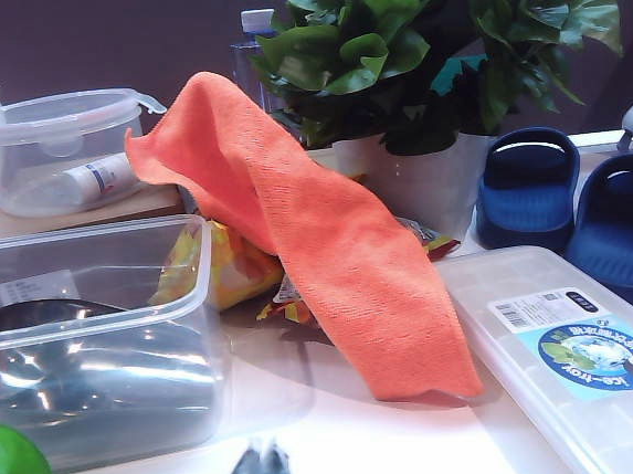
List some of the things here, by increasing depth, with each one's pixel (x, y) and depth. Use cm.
1. orange cloth: [368, 281]; 32.6 cm
2. green potted plant: [410, 77]; 35.0 cm
3. yellow snack bag: [287, 302]; 38.0 cm
4. yellow snack bag: [240, 271]; 38.4 cm
5. plastic bottle: [91, 181]; 44.8 cm
6. plastic bottle: [253, 22]; 47.6 cm
7. blue slipper: [528, 180]; 56.6 cm

